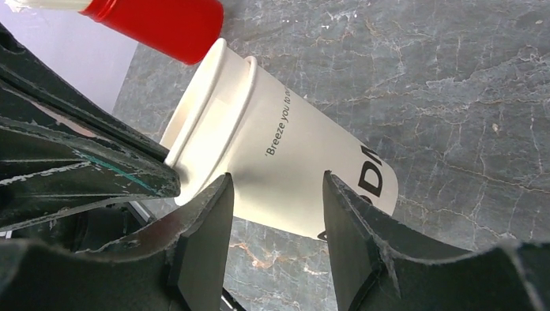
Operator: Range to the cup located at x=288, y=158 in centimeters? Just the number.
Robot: 16.1
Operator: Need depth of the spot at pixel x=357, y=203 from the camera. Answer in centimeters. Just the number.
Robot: 10.8
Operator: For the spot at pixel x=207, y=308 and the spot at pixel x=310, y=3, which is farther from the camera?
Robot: spot at pixel x=310, y=3
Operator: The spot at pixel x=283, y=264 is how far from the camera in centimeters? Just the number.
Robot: 31.2
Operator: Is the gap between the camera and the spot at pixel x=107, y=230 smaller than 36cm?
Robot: nope
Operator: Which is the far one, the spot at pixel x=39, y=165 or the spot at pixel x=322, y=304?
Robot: spot at pixel x=322, y=304
